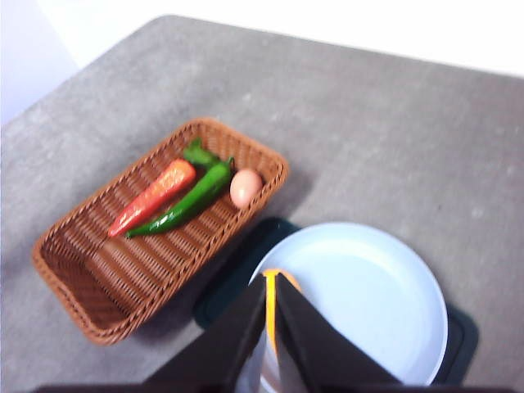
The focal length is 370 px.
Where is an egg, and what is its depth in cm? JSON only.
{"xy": [246, 187], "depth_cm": 45.9}
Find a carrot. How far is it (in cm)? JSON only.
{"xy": [153, 196], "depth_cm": 49.0}
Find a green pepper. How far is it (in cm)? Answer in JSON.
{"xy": [184, 200], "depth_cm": 47.5}
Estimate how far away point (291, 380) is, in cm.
8.5
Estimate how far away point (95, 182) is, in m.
0.598
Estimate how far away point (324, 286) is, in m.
0.411
